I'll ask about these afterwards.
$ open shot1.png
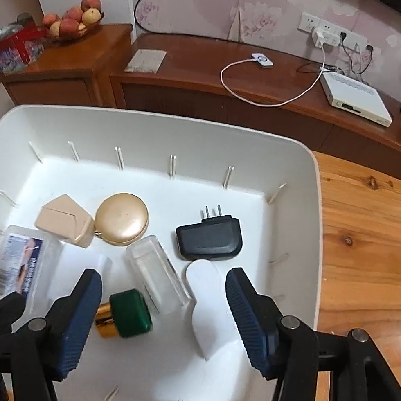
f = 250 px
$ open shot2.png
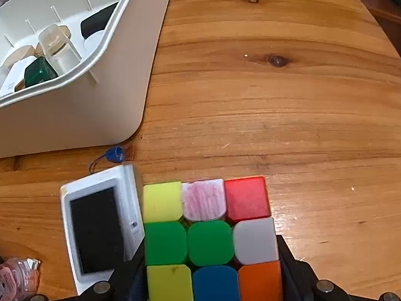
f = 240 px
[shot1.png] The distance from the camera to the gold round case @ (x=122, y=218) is 9 inches.
